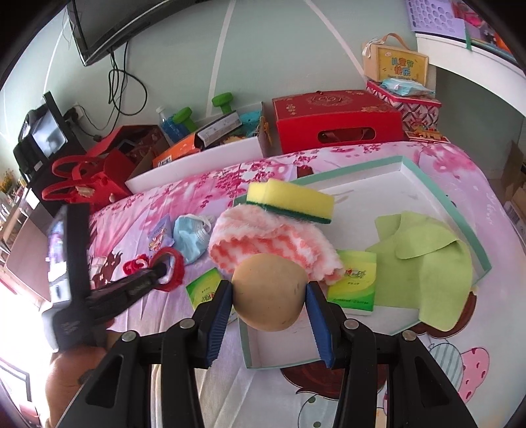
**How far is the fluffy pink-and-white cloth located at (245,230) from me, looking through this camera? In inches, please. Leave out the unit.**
6.7

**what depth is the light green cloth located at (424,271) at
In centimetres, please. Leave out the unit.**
14.9

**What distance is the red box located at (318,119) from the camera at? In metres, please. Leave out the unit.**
0.407

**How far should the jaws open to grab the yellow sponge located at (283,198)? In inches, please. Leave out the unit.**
1.2

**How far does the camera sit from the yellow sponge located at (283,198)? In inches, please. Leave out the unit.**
7.1

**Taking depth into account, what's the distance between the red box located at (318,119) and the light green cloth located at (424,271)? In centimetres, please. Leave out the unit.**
39.7

